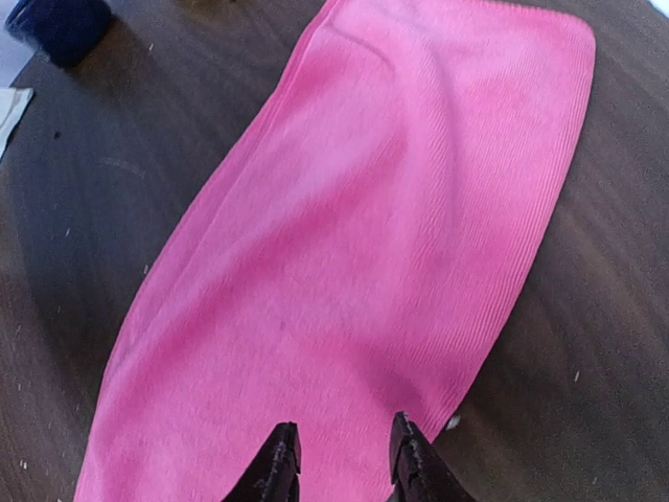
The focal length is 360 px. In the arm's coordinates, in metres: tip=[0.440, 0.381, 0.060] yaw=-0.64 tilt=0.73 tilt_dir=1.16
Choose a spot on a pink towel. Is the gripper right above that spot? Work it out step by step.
Pink towel: at (330, 292)
Going straight down, the gripper lands at: (364, 417)
Offset right in the image ~ -0.013 m
Offset up in the image ~ 0.050 m
Image right, in the arm's axes = (cos(yaw), sin(yaw)) = (cos(-0.64), sin(-0.64)) = (0.802, -0.597)
Image up, in the arm's axes = (-sin(yaw), cos(yaw)) = (0.597, 0.802)
Move = offset right * image right + offset up * image up = -0.013 * (0.802, -0.597) + 0.050 * (0.597, 0.802) = (0.019, 0.048) m
New position = tip + move = (0.440, 0.381) + (0.019, 0.048) = (0.459, 0.429) m
Length of the move = sqrt(0.019**2 + 0.048**2) = 0.052 m
Lined up (within 0.02 m)? 0.052 >= 0.02, so no
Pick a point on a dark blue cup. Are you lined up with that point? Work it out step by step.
Dark blue cup: at (66, 28)
Going straight down, the gripper lands at: (364, 417)
Offset right in the image ~ -0.247 m
Offset up in the image ~ 0.281 m
Image right, in the arm's axes = (cos(yaw), sin(yaw)) = (cos(-0.64), sin(-0.64)) = (0.802, -0.597)
Image up, in the arm's axes = (-sin(yaw), cos(yaw)) = (0.597, 0.802)
Move = offset right * image right + offset up * image up = -0.247 * (0.802, -0.597) + 0.281 * (0.597, 0.802) = (-0.030, 0.373) m
New position = tip + move = (0.440, 0.381) + (-0.030, 0.373) = (0.410, 0.754) m
Length of the move = sqrt((-0.030)**2 + 0.373**2) = 0.374 m
Lined up (within 0.02 m)? 0.374 >= 0.02, so no
